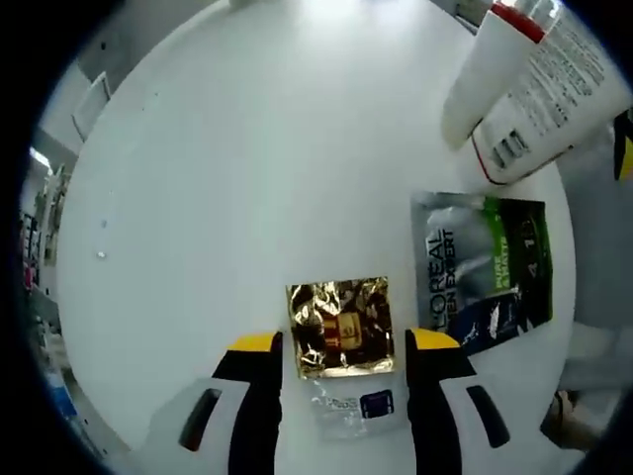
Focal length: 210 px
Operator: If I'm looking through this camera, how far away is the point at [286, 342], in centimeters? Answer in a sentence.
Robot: It's 12.2 cm away.
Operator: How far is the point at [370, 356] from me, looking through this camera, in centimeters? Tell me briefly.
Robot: Roughly 11.8 cm.
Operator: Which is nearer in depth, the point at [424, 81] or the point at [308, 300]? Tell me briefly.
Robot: The point at [308, 300], by the look of it.
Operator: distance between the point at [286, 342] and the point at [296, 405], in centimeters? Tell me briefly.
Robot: approx 5.1 cm
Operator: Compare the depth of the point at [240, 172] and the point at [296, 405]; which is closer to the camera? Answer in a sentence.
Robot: The point at [296, 405] is closest.
